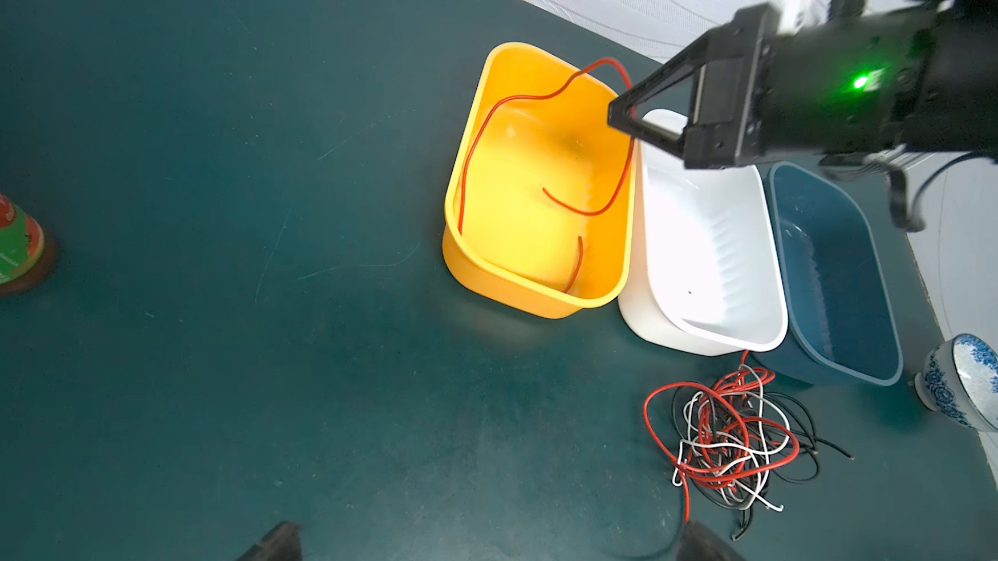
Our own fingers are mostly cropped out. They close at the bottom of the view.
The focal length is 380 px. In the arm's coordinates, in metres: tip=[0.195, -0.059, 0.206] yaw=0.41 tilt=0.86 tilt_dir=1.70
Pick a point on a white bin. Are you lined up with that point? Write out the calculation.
White bin: pixel (700, 300)
Spot straight below the gripper: (395, 504)
Gap right in the image ≈ 0.324 m
Gap up in the image ≈ 0.192 m
Image right, in the arm's axes = (cos(yaw), sin(yaw)) = (cos(0.41), sin(0.41)) = (0.917, 0.399)
Image up, in the arm's axes = (-sin(yaw), cos(yaw)) = (-0.399, 0.917)
Move = gap right · image right + gap up · image up = 0.324 · (0.917, 0.399) + 0.192 · (-0.399, 0.917) = (0.221, 0.305) m
New position = tip + move = (0.195, -0.059) + (0.221, 0.305) = (0.416, 0.246) m
Length of the move = √(0.221² + 0.305²) = 0.377 m
Lined up (within 0.02 m)? 0.377 ≥ 0.02, so no
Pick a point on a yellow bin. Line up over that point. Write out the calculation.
Yellow bin: pixel (548, 143)
Spot straight below the gripper: (395, 504)
Gap right in the image ≈ 0.143 m
Gap up in the image ≈ 0.346 m
Image right, in the arm's axes = (cos(yaw), sin(yaw)) = (cos(0.41), sin(0.41)) = (0.917, 0.399)
Image up, in the arm's axes = (-sin(yaw), cos(yaw)) = (-0.399, 0.917)
Move = gap right · image right + gap up · image up = 0.143 · (0.917, 0.399) + 0.346 · (-0.399, 0.917) = (-0.007, 0.374) m
New position = tip + move = (0.195, -0.059) + (-0.007, 0.374) = (0.188, 0.315) m
Length of the move = √((-0.007)² + 0.374²) = 0.374 m
Lined up already (within 0.02 m)? 0.374 ≥ 0.02, so no
